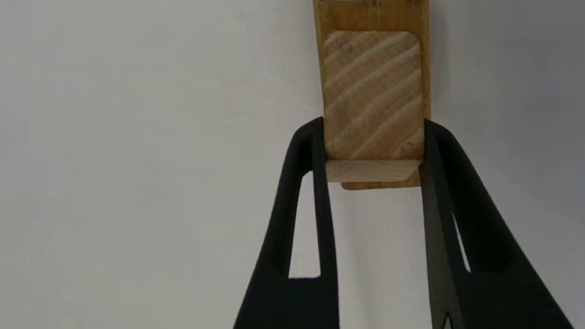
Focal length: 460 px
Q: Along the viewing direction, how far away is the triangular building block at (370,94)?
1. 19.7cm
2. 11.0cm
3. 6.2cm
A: 2. 11.0cm
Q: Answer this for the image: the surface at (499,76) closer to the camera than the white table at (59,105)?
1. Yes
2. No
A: 1. Yes
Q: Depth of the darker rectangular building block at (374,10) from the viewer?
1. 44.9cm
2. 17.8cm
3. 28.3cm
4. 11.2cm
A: 4. 11.2cm
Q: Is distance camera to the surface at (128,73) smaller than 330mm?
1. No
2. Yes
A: 2. Yes
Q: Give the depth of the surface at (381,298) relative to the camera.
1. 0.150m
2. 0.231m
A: 2. 0.231m
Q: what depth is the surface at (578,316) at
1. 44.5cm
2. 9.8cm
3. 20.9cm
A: 3. 20.9cm
